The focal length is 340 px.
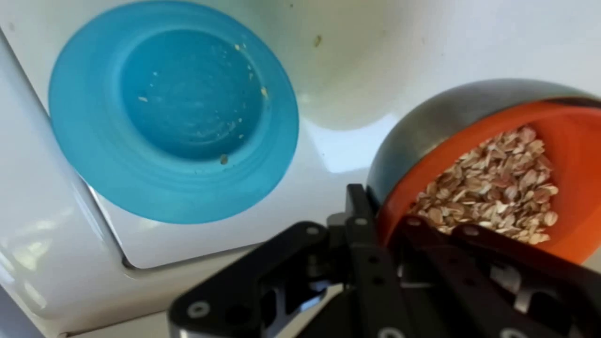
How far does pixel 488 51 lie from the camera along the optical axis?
239 millimetres

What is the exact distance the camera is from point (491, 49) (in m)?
0.24

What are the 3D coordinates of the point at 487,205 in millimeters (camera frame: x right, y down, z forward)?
(99, 19, 185)

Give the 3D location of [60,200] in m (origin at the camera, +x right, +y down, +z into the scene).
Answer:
(-0.164, 0.020, 0.234)

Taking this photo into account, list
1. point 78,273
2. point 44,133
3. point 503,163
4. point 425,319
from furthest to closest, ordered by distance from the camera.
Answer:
point 78,273
point 44,133
point 503,163
point 425,319

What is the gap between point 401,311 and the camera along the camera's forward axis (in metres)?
0.08

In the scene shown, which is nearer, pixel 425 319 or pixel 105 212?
pixel 425 319

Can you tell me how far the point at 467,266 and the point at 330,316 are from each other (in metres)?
0.04

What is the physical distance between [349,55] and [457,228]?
13.8 centimetres

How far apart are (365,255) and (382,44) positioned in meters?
0.17

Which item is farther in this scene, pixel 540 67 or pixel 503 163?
pixel 540 67

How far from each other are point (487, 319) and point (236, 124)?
184mm

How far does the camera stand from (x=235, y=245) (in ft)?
0.93

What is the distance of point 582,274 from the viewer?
9.8cm

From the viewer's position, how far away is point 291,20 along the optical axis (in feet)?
0.67

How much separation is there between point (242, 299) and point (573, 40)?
11.49 inches

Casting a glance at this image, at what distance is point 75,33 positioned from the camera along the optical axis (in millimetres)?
184

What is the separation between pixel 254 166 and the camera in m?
0.22

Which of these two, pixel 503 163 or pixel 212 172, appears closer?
pixel 503 163

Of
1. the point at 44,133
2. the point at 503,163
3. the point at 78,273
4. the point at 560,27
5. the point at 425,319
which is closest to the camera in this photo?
the point at 425,319

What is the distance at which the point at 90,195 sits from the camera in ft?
0.78

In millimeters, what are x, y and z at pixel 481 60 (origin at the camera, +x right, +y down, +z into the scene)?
(125, -77, 241)

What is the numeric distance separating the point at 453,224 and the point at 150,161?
18.5 cm
